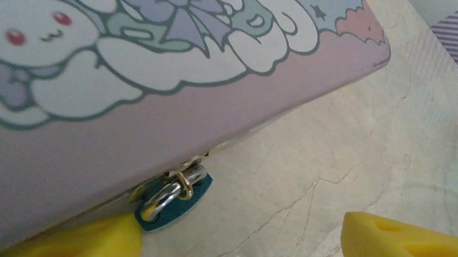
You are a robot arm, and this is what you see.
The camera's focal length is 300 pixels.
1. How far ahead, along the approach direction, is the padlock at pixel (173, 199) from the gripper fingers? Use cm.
It's 1.1 cm.
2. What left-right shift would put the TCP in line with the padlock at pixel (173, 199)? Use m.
Looks like 0.023 m left.
